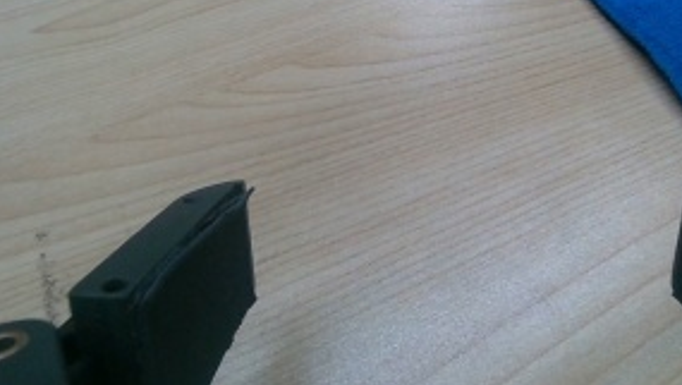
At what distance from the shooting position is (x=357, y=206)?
142mm

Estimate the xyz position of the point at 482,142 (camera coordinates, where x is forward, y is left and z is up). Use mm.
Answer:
(150, -42, 15)

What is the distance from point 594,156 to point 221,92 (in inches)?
4.54

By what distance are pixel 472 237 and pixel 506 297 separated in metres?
0.02

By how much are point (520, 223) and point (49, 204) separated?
12.7 centimetres

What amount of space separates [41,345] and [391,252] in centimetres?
8.6

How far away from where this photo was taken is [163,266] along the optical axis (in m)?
0.07

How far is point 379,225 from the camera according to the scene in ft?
0.46

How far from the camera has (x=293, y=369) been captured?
0.12 meters

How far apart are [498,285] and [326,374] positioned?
0.153ft

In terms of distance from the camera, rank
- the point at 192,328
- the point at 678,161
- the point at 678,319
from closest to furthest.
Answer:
the point at 192,328
the point at 678,319
the point at 678,161

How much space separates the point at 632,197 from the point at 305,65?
108 millimetres

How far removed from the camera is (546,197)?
13.9 centimetres

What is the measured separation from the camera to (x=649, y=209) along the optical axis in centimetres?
13.4

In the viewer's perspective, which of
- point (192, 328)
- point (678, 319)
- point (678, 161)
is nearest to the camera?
point (192, 328)

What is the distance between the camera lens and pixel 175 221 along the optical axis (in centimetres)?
8.1

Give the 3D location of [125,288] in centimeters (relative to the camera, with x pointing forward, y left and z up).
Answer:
(6.4, 2.5, -1.1)

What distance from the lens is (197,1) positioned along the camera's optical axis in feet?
0.62

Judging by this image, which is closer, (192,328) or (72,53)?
(192,328)

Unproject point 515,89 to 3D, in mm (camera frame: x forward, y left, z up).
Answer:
(159, -56, 33)

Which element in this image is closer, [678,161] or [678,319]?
[678,319]

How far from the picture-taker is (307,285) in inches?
5.20
